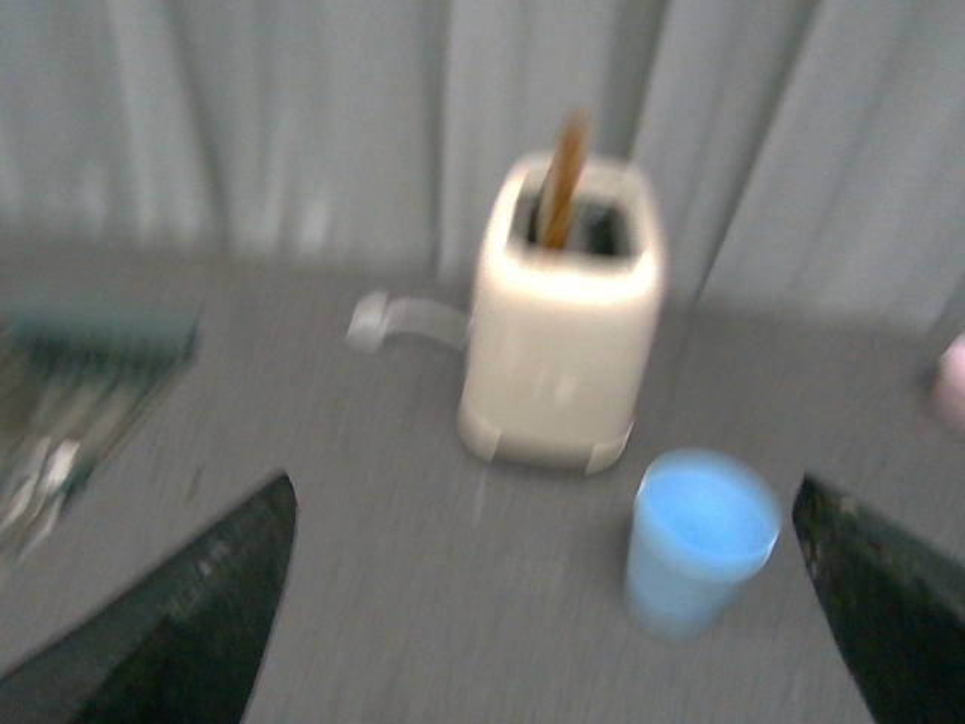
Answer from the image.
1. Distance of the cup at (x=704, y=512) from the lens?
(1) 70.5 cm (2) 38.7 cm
2
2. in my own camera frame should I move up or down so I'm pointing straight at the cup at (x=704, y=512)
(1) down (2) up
1
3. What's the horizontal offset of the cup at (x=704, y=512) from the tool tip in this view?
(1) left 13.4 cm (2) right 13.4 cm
2
